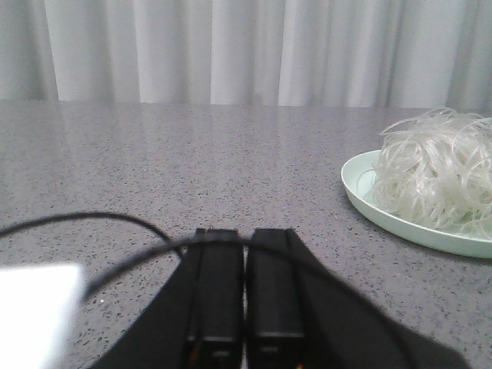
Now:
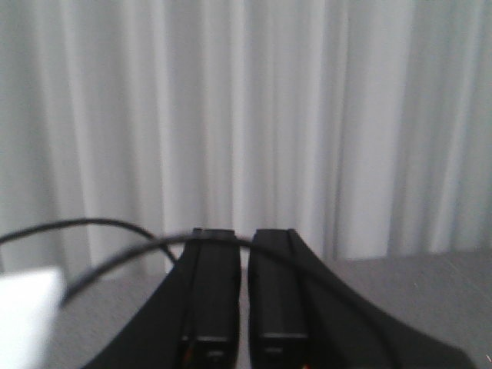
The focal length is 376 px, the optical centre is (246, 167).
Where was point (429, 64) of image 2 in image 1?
out of view
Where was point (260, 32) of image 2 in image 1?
out of view
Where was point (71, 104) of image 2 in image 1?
out of view
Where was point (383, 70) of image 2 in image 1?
out of view
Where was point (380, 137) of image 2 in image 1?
out of view
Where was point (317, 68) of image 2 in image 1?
out of view
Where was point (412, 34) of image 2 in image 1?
out of view
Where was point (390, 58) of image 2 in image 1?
out of view
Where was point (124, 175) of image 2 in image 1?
out of view
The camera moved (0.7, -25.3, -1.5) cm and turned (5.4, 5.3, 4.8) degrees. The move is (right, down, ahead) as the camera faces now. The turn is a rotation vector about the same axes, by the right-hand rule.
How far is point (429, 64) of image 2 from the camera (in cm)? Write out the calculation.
In image 1: out of view, so can't triangulate
Estimated depth ≈ 65.8 cm
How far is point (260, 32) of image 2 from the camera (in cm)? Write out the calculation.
In image 1: out of view, so can't triangulate
Estimated depth ≈ 62.0 cm
